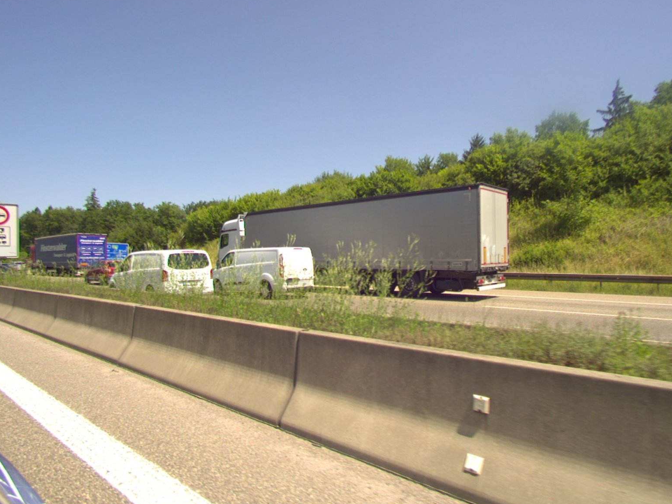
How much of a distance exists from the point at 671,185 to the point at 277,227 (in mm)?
21351

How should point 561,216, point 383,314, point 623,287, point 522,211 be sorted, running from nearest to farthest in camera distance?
point 383,314
point 522,211
point 623,287
point 561,216

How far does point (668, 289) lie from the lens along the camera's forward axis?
54.2ft

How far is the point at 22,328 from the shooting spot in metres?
9.57

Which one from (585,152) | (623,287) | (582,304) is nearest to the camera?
(582,304)

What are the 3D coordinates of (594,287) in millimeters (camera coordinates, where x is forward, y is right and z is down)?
(17970, 10871, 1461)

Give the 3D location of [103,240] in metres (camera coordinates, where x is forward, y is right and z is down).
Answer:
(42.02, -22.09, -1.08)

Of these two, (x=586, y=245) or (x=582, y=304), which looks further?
(x=586, y=245)

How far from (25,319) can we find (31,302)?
37 centimetres

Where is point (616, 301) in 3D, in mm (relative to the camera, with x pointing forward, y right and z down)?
(14414, 9472, 1632)

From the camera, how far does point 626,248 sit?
21.5 meters

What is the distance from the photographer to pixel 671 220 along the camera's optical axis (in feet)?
71.0

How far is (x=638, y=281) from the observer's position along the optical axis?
17.0 metres

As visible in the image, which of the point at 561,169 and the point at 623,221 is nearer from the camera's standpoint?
the point at 623,221

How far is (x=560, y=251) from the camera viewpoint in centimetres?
2258

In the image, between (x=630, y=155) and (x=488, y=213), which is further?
(x=630, y=155)

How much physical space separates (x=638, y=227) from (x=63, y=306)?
2535cm

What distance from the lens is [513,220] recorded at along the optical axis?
49.6 ft

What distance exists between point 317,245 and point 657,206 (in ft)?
60.7

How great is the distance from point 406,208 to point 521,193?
425 cm

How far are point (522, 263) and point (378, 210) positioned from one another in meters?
5.82

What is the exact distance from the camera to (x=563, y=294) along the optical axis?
58.7ft

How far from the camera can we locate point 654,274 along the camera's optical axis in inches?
743
